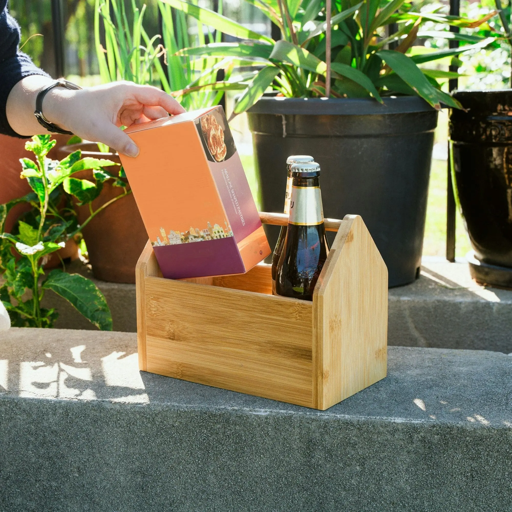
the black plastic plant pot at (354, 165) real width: 28.9 cm
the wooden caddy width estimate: 26.1 cm
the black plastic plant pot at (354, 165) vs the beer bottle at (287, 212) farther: The black plastic plant pot
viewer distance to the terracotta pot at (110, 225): 143.8 cm
